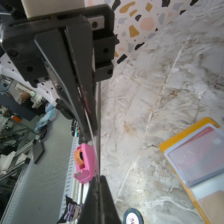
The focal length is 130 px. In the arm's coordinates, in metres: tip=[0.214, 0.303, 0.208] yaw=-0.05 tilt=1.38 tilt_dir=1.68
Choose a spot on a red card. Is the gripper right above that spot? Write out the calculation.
Red card: at (209, 153)
Where the gripper would land: (174, 223)
Offset right in the picture: about 0.091 m
Offset up in the picture: about 0.069 m
Picture right, in the arm's axes = (cos(yaw), sin(yaw)) = (cos(-0.05), sin(-0.05)) = (0.999, -0.050)
Picture up, in the arm's axes = (-sin(yaw), cos(yaw)) = (0.050, 0.999)
Move = offset right * picture right + offset up * picture up = 0.091 * (0.999, -0.050) + 0.069 * (0.050, 0.999) = (0.094, 0.064) m
Goal = tip + move = (0.214, 0.303) + (0.094, 0.064) = (0.308, 0.367) m
Length of the move = sqrt(0.094^2 + 0.064^2) = 0.114 m
Lined up (within 0.02 m)? 0.114 >= 0.02, so no
